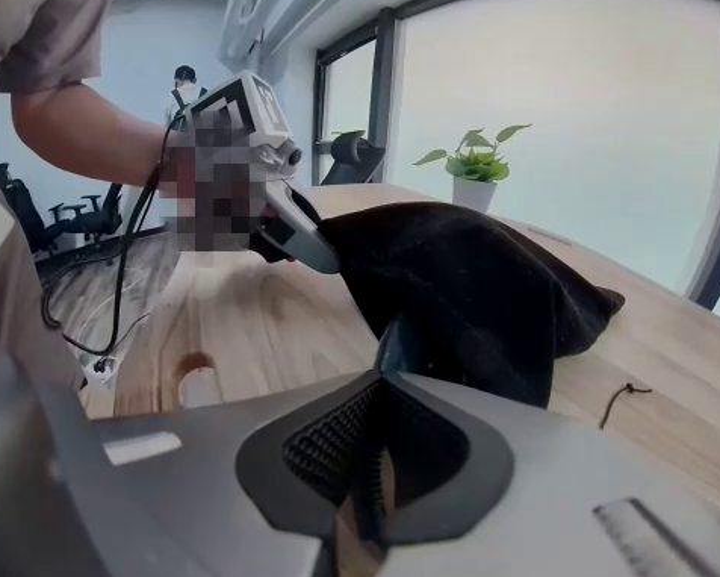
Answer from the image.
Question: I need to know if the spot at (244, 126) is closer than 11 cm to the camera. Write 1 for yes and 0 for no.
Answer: 0

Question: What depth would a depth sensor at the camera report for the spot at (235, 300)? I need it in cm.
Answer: about 21.8 cm

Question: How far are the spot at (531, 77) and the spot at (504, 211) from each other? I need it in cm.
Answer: about 56.5 cm

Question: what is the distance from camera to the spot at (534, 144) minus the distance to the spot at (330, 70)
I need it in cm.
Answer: about -79.8 cm

